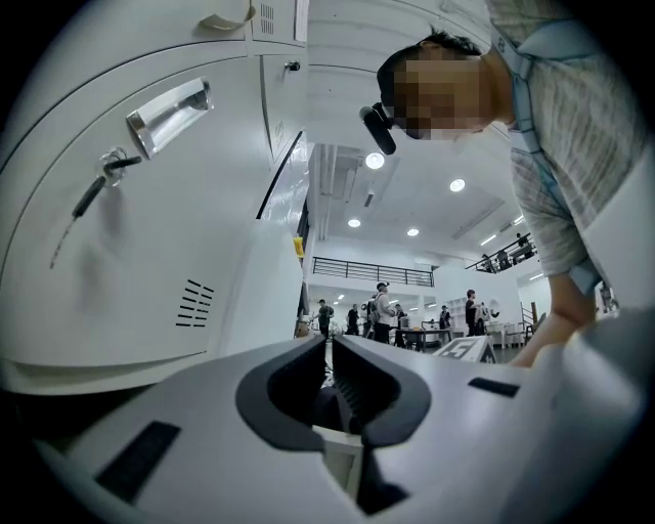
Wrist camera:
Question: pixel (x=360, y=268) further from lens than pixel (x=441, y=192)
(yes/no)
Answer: yes

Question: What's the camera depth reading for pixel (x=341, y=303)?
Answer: I'd say 4.77 metres.

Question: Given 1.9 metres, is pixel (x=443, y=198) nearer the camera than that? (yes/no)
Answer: no

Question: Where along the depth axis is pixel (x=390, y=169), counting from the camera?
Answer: That's 3.15 metres.

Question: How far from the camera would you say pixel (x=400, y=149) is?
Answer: That's 1.39 metres.

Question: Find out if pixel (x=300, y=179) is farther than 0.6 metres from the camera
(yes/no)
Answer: yes

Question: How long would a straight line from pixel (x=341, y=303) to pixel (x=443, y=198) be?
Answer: I get 4.19 metres.

